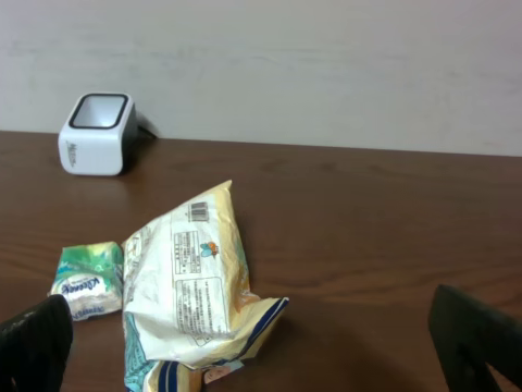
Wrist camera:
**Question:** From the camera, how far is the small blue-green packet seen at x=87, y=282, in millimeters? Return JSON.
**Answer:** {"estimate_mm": 277}

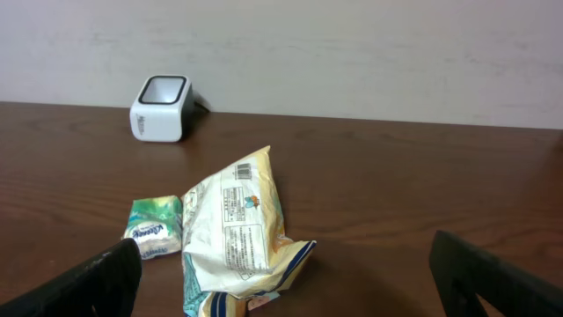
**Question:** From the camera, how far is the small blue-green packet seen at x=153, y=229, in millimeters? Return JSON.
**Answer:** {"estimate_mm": 276}

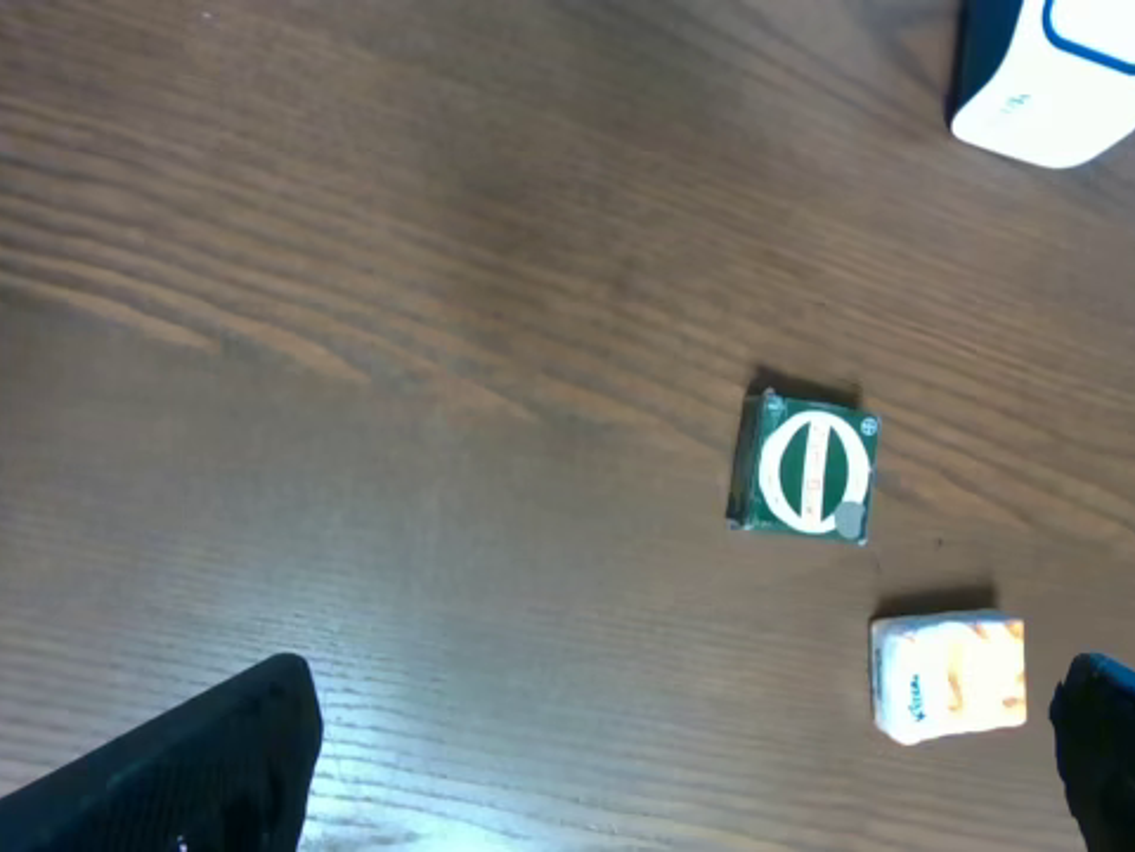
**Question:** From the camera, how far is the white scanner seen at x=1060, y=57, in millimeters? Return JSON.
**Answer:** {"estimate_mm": 361}

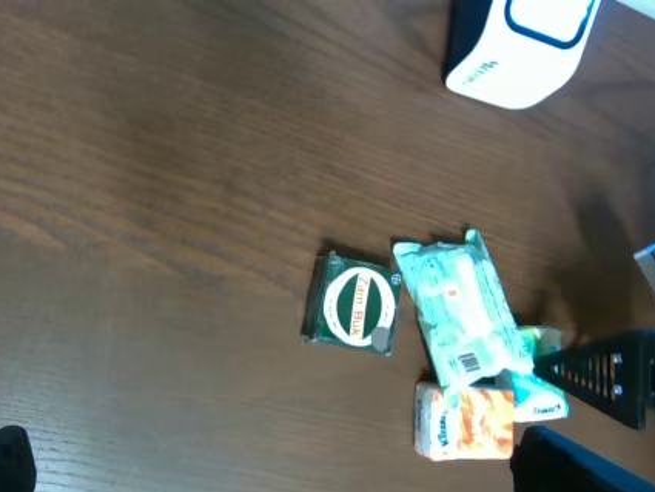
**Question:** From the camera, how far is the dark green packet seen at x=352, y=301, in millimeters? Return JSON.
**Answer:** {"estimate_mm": 357}

